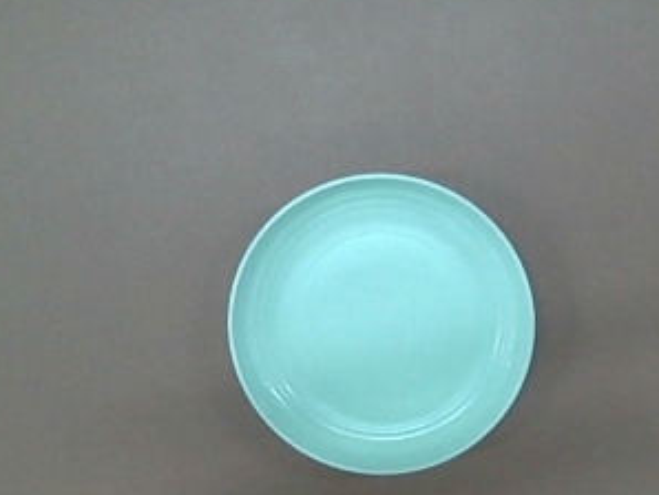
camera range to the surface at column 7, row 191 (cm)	58.7
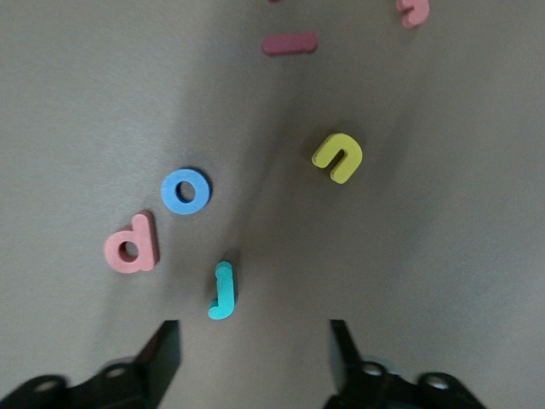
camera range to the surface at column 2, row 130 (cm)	16.5
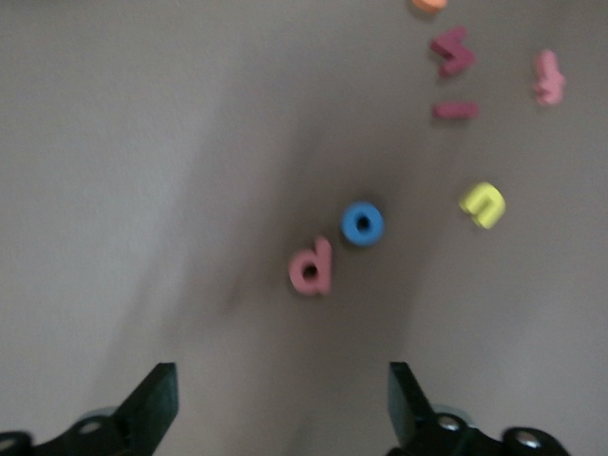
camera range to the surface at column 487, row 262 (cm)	25.7
